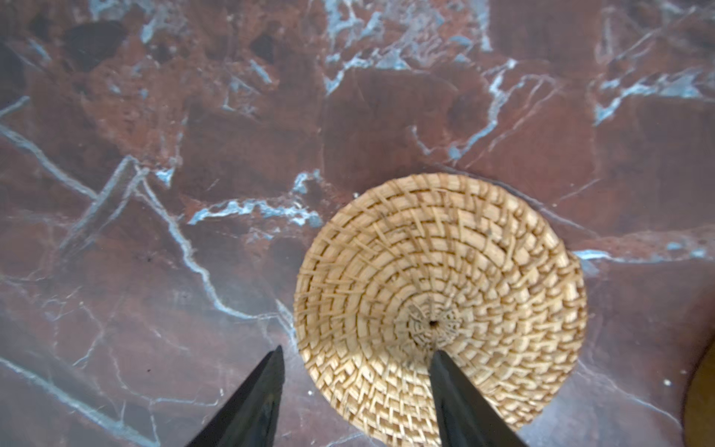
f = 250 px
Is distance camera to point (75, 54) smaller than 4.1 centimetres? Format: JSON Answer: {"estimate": false}
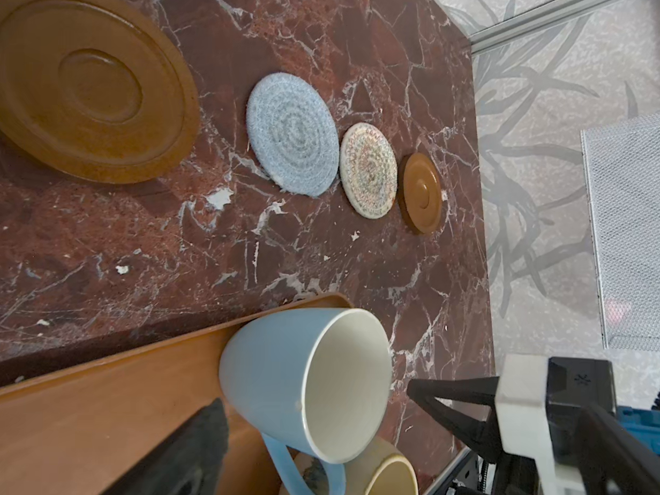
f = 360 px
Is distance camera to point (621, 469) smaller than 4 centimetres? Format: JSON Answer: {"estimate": false}
